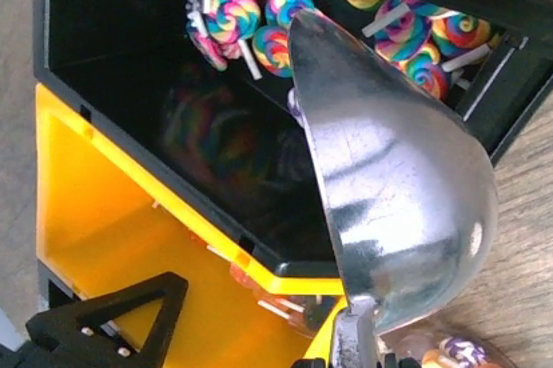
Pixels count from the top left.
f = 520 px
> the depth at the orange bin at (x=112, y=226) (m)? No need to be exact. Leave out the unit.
0.30
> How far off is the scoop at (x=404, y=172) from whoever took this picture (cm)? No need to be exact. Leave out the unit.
10
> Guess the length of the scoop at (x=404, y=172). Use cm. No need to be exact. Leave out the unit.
6
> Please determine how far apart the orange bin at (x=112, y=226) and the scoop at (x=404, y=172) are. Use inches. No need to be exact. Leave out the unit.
10
